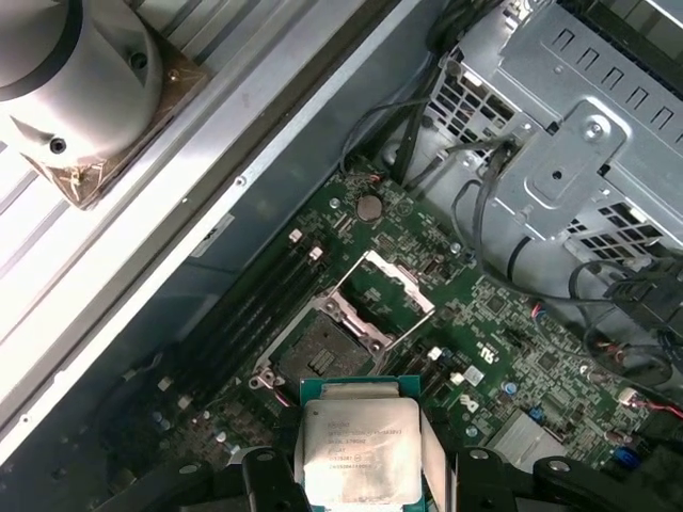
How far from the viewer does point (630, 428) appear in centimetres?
31.8

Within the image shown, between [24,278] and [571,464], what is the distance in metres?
0.424

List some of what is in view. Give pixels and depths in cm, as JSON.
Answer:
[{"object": "cpu cover", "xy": [410, 285], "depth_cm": 32.7}]

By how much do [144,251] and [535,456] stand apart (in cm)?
30.1

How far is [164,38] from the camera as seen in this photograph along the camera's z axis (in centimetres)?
36.6

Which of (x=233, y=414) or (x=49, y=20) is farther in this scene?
(x=233, y=414)

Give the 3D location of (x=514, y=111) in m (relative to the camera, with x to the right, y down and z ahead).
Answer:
(0.110, -0.093, 0.262)

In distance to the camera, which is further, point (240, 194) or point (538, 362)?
point (538, 362)

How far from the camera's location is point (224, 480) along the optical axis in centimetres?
10.5

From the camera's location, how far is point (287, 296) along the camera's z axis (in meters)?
0.329

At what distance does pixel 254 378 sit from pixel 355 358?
0.079 m

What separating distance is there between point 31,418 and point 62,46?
0.228 m

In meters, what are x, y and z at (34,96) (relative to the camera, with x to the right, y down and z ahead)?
(-0.201, -0.109, 0.277)

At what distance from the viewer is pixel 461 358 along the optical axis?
1.066 ft

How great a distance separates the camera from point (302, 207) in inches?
13.21

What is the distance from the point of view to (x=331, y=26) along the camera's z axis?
0.371 metres

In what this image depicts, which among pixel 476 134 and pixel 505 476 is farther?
pixel 476 134

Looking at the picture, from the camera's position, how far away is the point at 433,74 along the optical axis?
31.6 centimetres
